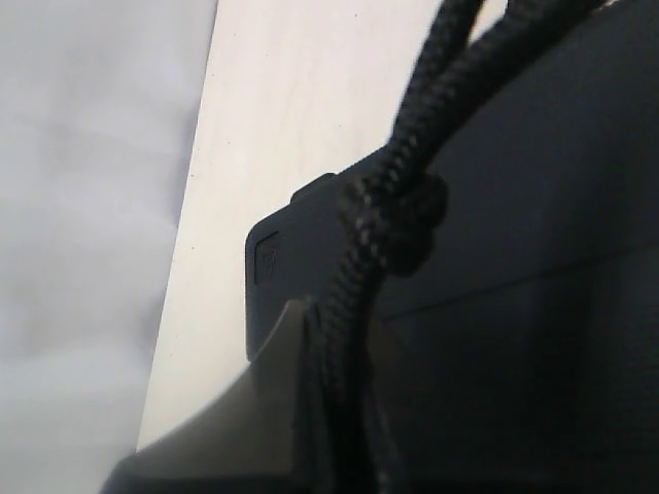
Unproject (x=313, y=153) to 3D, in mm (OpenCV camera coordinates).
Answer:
(-9, -45, 321)

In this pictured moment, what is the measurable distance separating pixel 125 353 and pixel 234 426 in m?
0.44

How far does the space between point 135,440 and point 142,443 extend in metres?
0.01

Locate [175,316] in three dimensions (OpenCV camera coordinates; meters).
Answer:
(-0.132, 0.080, 0.442)

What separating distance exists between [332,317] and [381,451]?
1.26 inches

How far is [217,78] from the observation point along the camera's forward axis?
0.48m

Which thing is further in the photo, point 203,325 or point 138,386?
point 138,386

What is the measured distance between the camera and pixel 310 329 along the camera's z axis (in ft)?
0.32

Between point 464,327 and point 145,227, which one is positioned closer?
point 464,327

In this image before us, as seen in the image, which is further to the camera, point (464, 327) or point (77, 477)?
point (77, 477)

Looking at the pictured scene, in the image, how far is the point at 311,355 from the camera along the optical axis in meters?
0.09

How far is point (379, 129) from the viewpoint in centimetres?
27.3

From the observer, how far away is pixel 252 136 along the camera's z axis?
0.40 metres

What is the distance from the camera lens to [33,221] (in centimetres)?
41.9

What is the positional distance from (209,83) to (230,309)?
23.5 cm

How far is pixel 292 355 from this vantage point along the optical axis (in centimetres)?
8.8

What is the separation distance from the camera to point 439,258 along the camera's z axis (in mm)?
147
